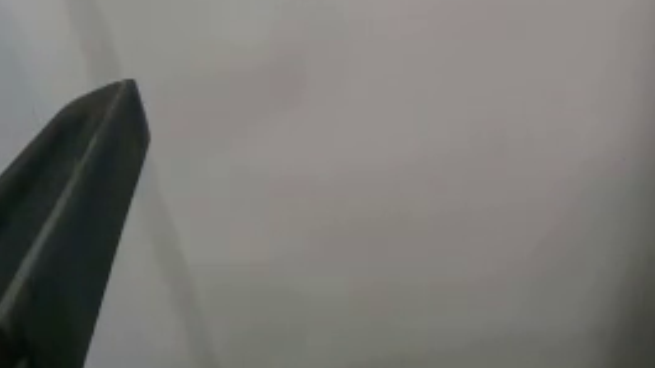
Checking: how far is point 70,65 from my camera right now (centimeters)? 42.3cm
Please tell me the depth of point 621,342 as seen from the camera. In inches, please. 27.9in
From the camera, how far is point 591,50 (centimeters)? 47.8cm
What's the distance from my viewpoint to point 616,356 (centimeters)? 72.8cm
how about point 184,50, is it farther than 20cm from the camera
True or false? true
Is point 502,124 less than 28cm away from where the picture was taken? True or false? false
